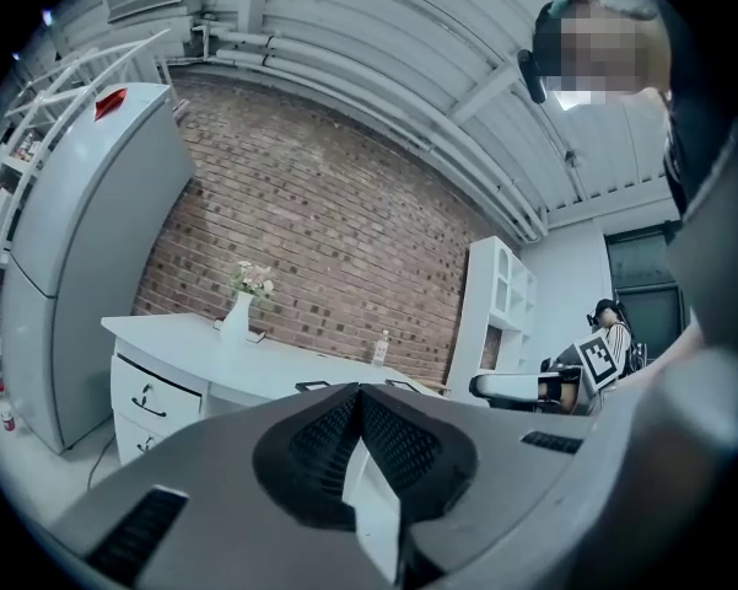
how far away is pixel (x=338, y=250) from the camera in this shot
Use feet. Answer in a sentence.
Seen from the camera, pixel (x=338, y=250) lies at a depth of 3.6 feet.
how far away is pixel (x=453, y=218) from the camera in this shot
Use feet. Answer in a sentence.
Seen from the camera, pixel (x=453, y=218) lies at a depth of 5.2 feet.
how far away is pixel (x=409, y=245) from the camera in this shot
Use feet. Answer in a sentence.
Seen from the camera, pixel (x=409, y=245) lies at a depth of 4.4 feet.
how far away is pixel (x=529, y=226) from the camera in this shot
Use feet. Answer in a sentence.
Seen from the camera, pixel (x=529, y=226) lies at a depth of 5.9 feet.
how far away is pixel (x=446, y=199) from the camera in this shot
Use feet. Answer in a sentence.
Seen from the camera, pixel (x=446, y=199) lies at a depth of 5.2 feet.
how far away is pixel (x=251, y=169) from the camera in this shot
Use feet. Answer in a sentence.
Seen from the camera, pixel (x=251, y=169) lies at a depth of 2.9 feet.
Could you estimate how far pixel (x=365, y=304) is from the camera? Use feet. Answer in a sentence.
The z-distance from the camera to pixel (x=365, y=304) is 3.8 feet.
Based on this photo, what's the distance between pixel (x=409, y=245) and pixel (x=251, y=169)? Use feet. Answer in a sentence.
The direct distance between pixel (x=409, y=245) and pixel (x=251, y=169) works out to 3.9 feet.
